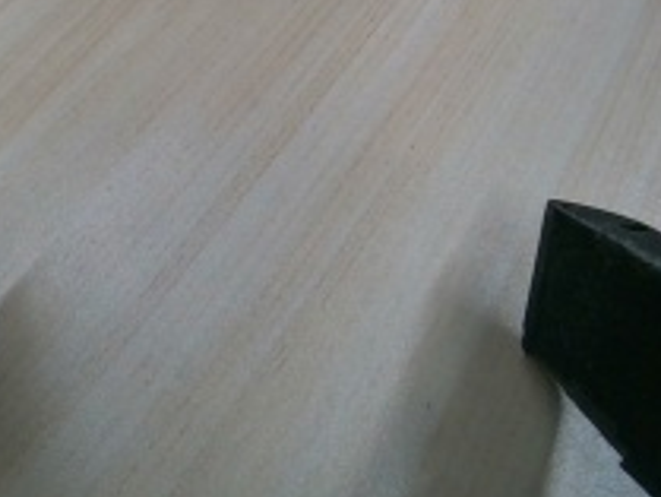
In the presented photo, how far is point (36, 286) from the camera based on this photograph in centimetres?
10.0

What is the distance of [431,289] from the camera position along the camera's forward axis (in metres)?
0.11

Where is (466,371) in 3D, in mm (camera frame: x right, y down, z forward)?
(19, 18, 108)

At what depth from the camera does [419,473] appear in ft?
0.33

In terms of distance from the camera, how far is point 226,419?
9.8cm

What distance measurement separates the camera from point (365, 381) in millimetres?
104

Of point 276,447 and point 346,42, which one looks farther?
point 346,42

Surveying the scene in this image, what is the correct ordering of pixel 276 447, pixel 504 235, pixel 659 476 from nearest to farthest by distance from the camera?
pixel 659 476
pixel 276 447
pixel 504 235

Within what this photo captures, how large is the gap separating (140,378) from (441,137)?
6.6 centimetres

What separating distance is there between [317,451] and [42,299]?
46 mm

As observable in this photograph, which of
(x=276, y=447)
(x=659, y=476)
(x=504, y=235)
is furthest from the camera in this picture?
(x=504, y=235)

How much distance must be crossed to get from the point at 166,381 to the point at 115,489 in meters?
0.02

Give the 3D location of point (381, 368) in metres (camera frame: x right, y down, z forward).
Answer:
(0.007, 0.017, 0.105)

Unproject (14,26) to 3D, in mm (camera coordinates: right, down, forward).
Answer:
(-59, -42, 118)

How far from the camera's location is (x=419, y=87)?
0.420 feet

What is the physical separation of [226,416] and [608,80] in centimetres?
9.3

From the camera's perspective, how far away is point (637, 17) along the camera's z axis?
144 mm

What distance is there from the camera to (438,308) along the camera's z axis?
0.364 ft

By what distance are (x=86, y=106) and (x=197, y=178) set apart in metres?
0.03

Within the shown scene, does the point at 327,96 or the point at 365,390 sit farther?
the point at 327,96

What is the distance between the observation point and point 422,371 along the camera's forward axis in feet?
0.35

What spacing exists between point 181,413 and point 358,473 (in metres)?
0.03
